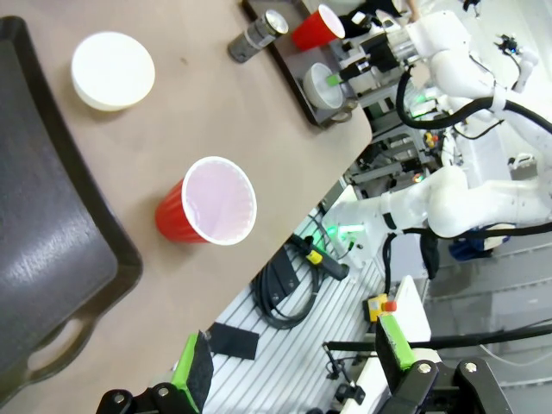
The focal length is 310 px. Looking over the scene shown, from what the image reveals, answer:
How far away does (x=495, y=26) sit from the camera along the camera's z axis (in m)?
2.45

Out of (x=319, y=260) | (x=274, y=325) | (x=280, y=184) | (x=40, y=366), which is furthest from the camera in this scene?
(x=319, y=260)

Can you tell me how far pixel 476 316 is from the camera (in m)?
2.97

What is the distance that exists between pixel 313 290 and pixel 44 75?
73.8 cm

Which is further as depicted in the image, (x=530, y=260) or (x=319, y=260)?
(x=530, y=260)

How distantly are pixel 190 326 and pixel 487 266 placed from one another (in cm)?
379.4

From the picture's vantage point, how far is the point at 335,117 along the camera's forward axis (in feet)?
2.48

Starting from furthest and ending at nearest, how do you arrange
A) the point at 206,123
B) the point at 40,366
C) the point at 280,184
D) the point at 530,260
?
the point at 530,260 → the point at 280,184 → the point at 206,123 → the point at 40,366

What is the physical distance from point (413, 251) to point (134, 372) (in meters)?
2.30

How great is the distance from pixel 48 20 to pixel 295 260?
0.71 m

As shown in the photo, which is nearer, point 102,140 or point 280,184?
point 102,140

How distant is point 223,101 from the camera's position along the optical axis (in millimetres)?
505

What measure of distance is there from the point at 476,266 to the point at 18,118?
405.8cm

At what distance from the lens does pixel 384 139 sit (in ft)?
7.98

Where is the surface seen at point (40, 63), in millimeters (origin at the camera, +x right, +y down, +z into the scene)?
(-276, -174, 261)

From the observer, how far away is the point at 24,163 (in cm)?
26.0

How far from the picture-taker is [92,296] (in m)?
0.30

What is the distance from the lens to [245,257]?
1.558 feet

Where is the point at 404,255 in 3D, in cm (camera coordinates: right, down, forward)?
(97.3, 33.3, 223.0)

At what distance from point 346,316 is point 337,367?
0.20 m

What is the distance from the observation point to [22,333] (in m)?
0.23

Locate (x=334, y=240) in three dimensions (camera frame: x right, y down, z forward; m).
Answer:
(0.166, 0.081, 0.879)
